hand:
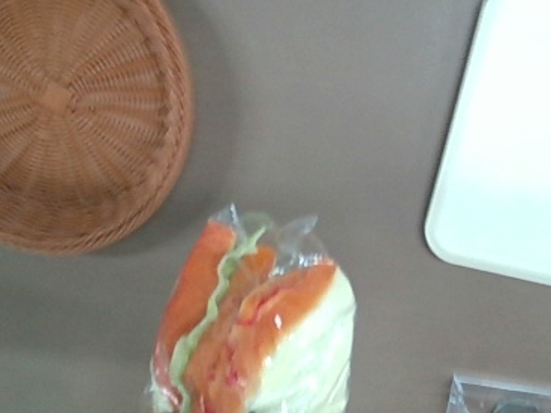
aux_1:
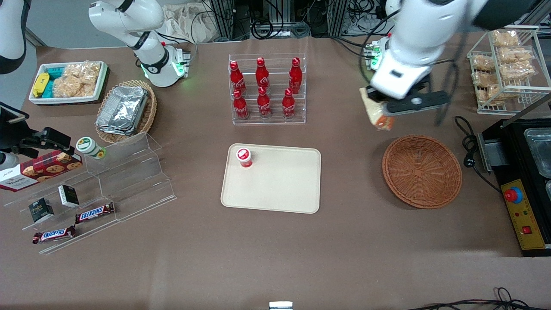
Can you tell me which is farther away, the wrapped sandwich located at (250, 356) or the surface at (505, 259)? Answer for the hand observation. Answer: surface at (505, 259)
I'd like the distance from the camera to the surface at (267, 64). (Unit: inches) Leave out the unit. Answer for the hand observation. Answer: 21.8
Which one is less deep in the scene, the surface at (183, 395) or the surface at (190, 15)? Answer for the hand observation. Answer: surface at (183, 395)
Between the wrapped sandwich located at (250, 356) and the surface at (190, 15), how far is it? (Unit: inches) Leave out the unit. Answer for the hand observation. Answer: 18.5
